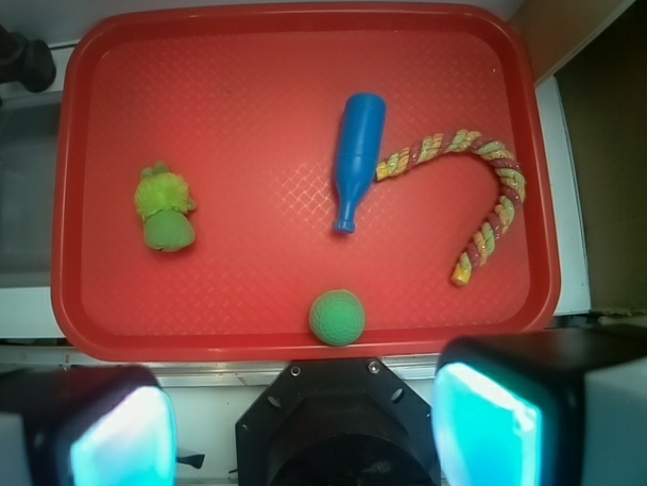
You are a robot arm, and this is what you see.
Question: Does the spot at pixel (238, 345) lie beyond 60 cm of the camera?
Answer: No

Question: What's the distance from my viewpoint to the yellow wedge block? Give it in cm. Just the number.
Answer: Not in the image

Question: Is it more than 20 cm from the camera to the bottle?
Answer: Yes

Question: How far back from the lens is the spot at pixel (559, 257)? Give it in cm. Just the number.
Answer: 28.7

